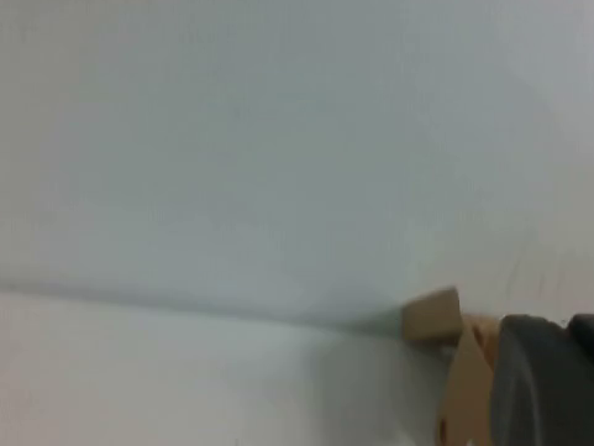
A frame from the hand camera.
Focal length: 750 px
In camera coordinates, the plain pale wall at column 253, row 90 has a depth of 70.7 cm.
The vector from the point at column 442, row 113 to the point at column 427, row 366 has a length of 27.4 cm.
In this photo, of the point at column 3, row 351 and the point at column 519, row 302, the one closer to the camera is the point at column 3, row 351.
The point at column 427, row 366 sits 81.6 cm from the camera.
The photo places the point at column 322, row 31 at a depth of 68.2 cm.
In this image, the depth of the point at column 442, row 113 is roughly 73.7 cm.
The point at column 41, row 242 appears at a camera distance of 77.0 cm.
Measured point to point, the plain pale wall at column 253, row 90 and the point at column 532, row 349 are 63.0 cm apart.
